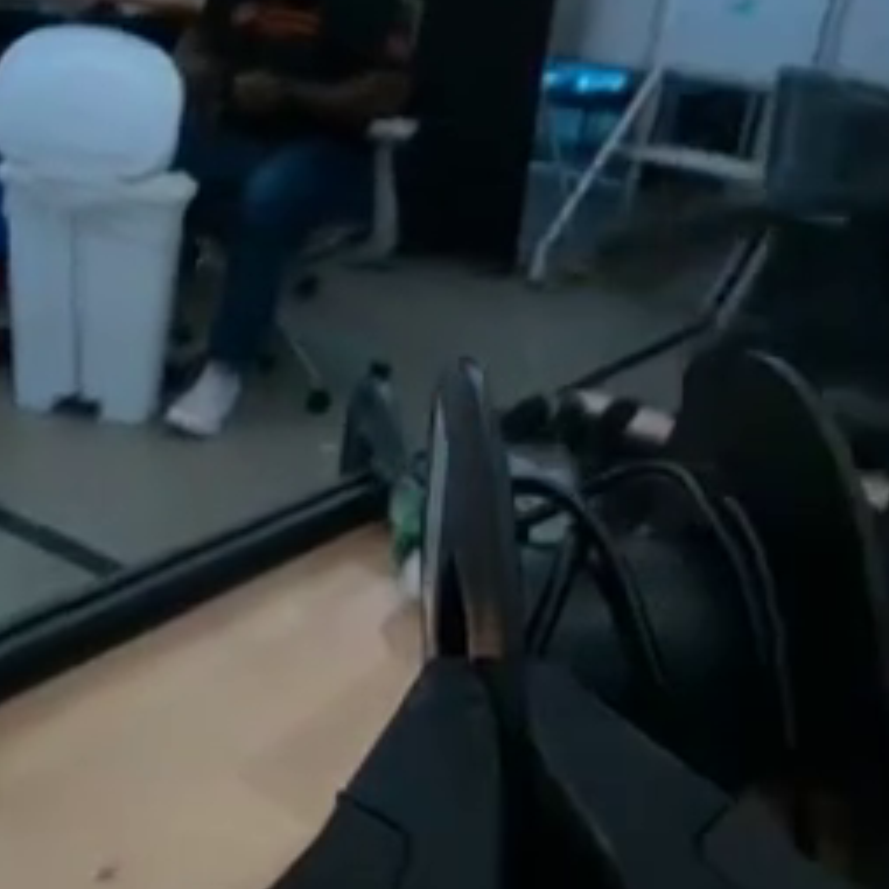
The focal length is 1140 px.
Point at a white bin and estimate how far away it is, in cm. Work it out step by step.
Pixel: (96, 232)
Edges: (83, 405), (97, 182)
Apparent size = √((97 − 83)² + (405 − 182)²) = 223 px
Physical size ≈ 56.9 cm
Depth = focal length × physical size / apparent size = 1140 × 56.9 / 223 = 290.9 cm
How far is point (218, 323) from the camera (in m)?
2.936
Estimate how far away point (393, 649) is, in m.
0.466
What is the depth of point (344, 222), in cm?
309.4
